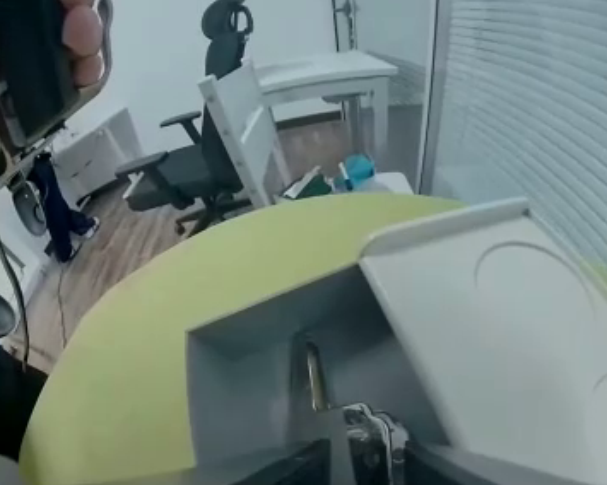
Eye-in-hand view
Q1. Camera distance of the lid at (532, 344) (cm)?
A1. Looks like 8.7 centimetres.

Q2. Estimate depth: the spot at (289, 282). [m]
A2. 0.247 metres.

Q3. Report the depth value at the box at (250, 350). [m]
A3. The camera is 0.181 metres from the box at (250, 350).

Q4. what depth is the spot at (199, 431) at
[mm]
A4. Close to 112 millimetres.

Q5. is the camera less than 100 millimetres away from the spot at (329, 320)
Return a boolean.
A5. False

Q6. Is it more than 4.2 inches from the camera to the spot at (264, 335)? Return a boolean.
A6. True

